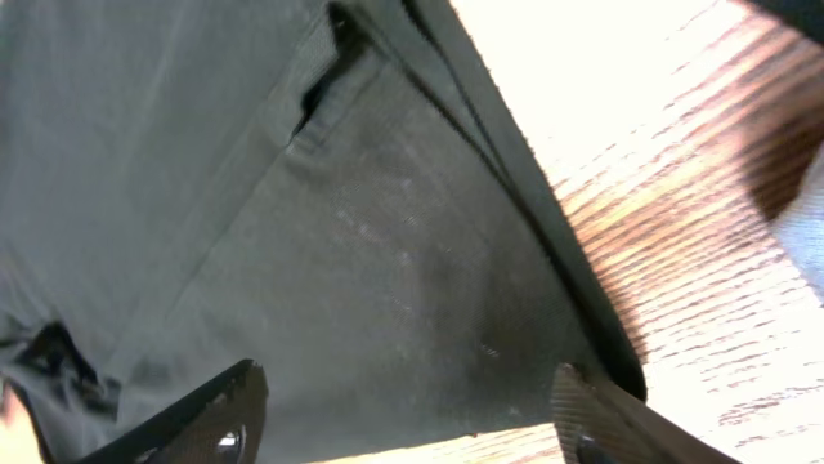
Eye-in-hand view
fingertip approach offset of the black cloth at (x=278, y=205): 94 mm
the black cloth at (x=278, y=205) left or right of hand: left
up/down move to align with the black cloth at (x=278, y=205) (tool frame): up 7 mm
